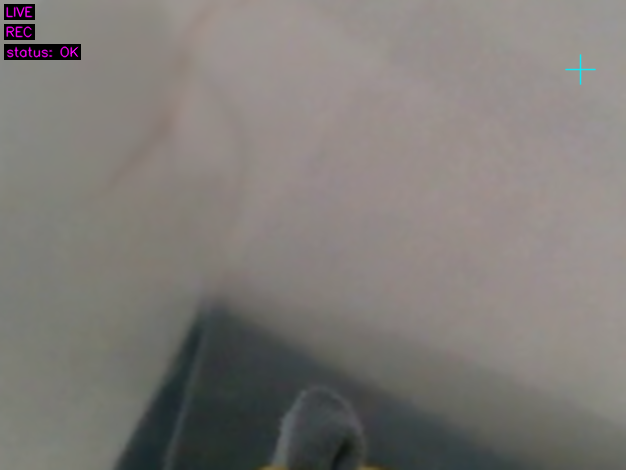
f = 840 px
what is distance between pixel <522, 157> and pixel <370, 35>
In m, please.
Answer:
0.039m
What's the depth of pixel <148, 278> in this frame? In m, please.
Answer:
0.149m
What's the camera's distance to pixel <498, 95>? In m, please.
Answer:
0.160m
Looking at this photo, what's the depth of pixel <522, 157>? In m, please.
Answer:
0.163m
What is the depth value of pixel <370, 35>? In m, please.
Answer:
0.151m
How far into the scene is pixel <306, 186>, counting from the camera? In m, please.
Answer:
0.153m
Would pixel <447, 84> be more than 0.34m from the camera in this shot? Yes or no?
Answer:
no
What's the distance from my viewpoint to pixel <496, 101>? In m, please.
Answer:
0.160m
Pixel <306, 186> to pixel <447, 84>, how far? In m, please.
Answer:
0.033m
